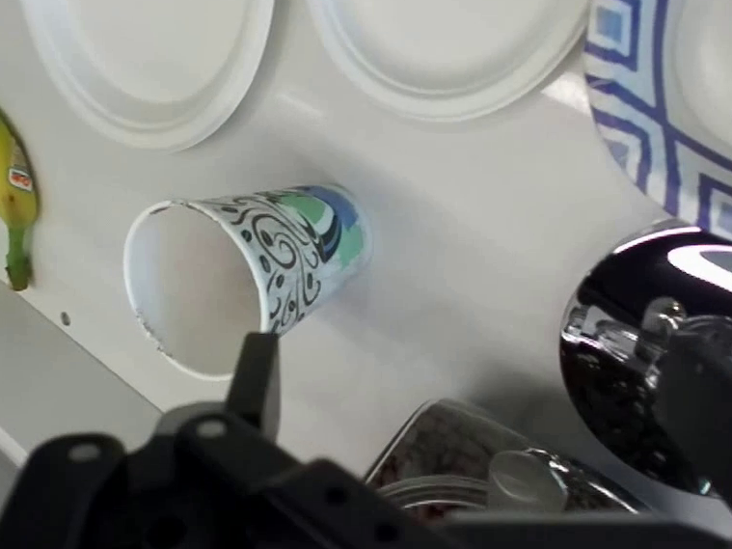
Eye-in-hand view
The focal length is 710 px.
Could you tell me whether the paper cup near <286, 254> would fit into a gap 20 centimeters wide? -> Yes.
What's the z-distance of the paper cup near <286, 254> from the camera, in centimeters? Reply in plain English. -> In camera coordinates, the paper cup near <286, 254> has a depth of 32.1 centimeters.
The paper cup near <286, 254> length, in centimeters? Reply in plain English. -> Lengthwise, the paper cup near <286, 254> comes in at around 12.0 centimeters.
